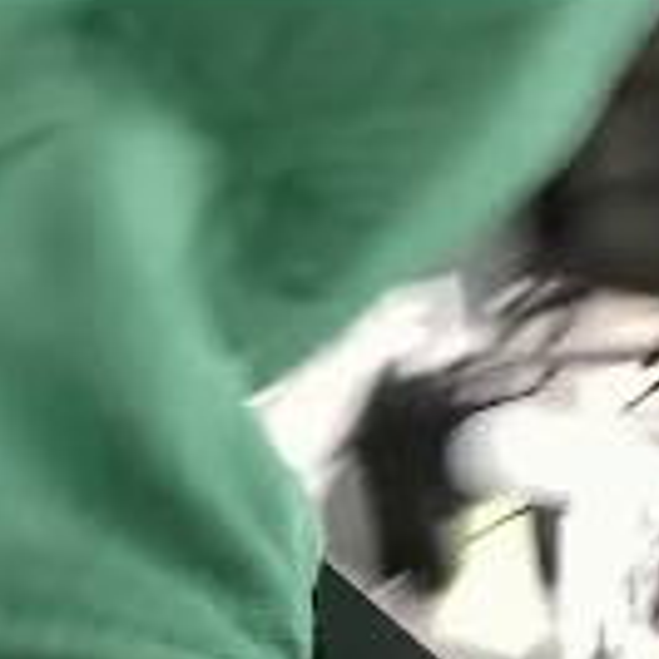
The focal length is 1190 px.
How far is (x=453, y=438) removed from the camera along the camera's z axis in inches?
27.88

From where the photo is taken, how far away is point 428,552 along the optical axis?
746 millimetres

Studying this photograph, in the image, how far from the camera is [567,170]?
67.24 inches

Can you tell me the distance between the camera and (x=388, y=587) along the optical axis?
759 millimetres

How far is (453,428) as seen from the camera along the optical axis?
0.71 m

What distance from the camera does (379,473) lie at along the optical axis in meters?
0.74

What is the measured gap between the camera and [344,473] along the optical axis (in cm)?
75.1
